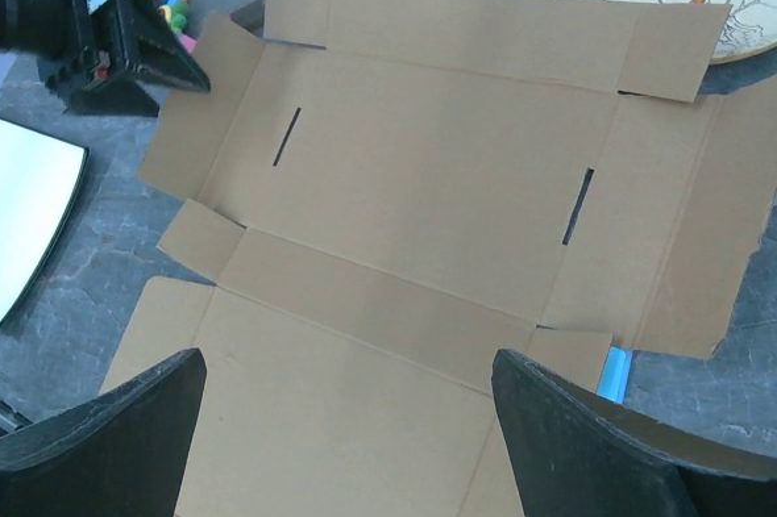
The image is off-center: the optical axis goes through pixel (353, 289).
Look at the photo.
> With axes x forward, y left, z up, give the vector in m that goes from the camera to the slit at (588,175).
(0.376, -0.173, 0.084)
